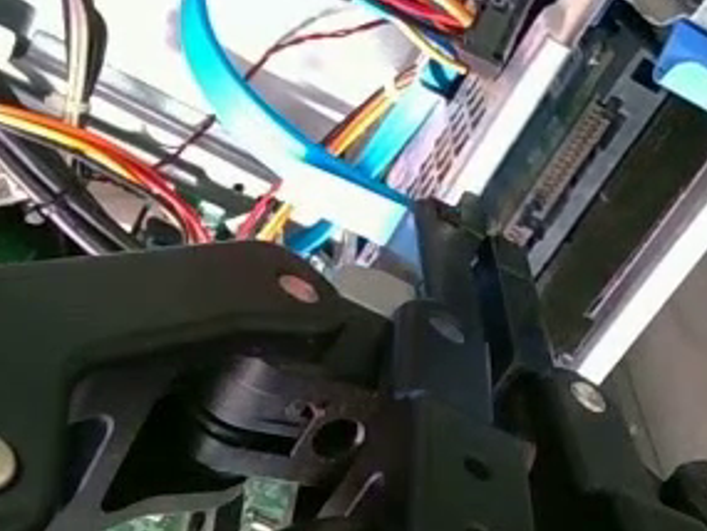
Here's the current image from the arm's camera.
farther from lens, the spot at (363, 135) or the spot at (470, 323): spot at (363, 135)
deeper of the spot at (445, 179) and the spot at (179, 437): spot at (445, 179)
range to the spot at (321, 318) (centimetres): 11.0
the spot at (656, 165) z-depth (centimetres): 16.7
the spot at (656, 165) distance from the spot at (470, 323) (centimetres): 6.1
